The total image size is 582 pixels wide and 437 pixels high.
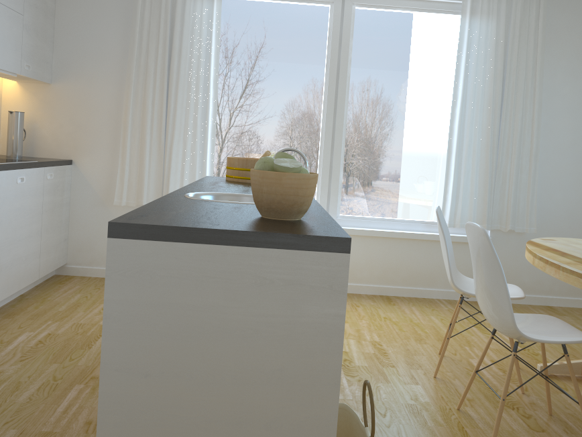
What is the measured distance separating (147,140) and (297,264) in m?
3.50

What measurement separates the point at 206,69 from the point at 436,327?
2634mm

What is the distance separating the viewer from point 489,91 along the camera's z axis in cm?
478

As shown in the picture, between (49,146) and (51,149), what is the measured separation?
1.4 inches

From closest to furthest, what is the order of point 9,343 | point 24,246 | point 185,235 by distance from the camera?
point 185,235 < point 9,343 < point 24,246

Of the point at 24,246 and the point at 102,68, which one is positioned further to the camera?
the point at 102,68

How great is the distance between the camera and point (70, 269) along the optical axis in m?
4.89

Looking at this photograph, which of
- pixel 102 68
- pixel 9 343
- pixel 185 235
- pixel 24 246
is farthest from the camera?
pixel 102 68

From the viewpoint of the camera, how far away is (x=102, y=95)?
4742 mm

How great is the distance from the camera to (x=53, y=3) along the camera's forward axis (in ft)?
15.1

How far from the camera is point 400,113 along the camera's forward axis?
4.95m

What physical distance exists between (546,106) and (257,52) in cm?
244

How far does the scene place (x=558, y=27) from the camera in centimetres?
483

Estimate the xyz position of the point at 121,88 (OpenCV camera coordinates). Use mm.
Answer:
(-1375, -1050, 4741)

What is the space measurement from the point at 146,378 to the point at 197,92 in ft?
11.4

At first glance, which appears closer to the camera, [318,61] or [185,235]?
[185,235]

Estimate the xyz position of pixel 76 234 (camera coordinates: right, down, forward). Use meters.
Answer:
(-1.76, 0.13, 4.87)

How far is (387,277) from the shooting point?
5.02 meters

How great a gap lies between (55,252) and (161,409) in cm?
343

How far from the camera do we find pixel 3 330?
3457 mm

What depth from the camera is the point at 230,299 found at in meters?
1.49

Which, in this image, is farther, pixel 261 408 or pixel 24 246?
pixel 24 246

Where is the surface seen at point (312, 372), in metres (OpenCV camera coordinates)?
(0.05, 0.39, 1.52)
